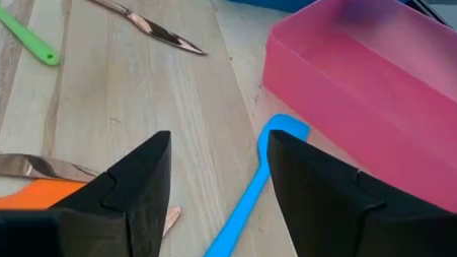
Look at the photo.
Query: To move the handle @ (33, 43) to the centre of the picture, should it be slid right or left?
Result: right
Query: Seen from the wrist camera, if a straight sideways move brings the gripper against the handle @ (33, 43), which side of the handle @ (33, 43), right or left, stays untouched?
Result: left
